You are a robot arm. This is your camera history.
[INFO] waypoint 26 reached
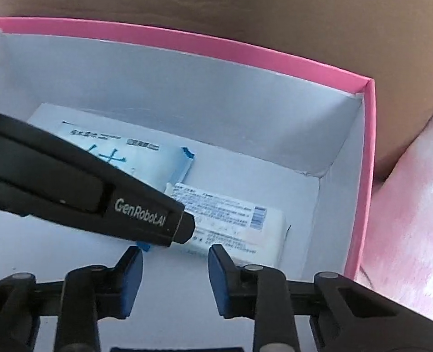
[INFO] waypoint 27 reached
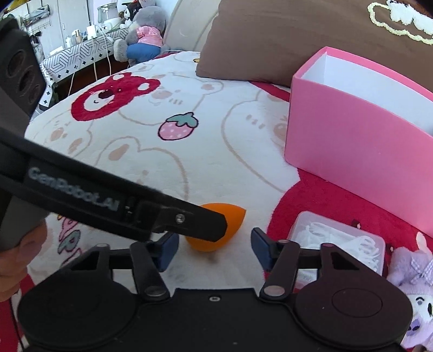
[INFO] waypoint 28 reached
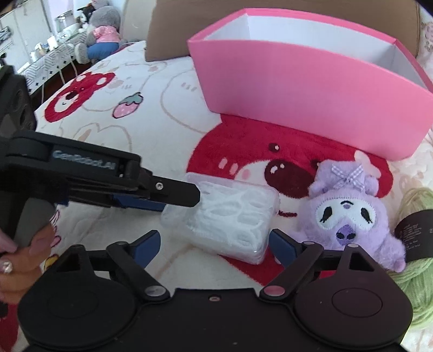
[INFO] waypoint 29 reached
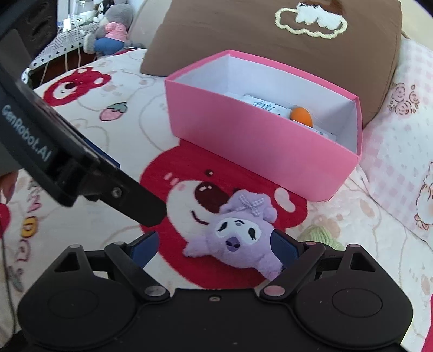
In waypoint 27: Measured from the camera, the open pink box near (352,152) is 160 millimetres away.
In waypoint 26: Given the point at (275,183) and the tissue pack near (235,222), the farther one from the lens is the point at (275,183).
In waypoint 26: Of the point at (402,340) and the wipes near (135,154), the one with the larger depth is the wipes near (135,154).
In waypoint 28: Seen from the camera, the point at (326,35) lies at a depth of 235 millimetres.
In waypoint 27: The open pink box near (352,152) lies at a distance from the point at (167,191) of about 198 millimetres.
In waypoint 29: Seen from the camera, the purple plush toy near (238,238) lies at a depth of 199 millimetres.
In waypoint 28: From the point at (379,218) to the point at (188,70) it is 398 millimetres.
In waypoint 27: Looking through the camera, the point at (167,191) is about 218 millimetres away.
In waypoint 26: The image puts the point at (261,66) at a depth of 187 millimetres.
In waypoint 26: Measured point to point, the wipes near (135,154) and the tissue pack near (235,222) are 89 millimetres apart.
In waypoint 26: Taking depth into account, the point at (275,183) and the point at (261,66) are 99 millimetres apart.
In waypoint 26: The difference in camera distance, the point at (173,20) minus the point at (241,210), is -36 millimetres.
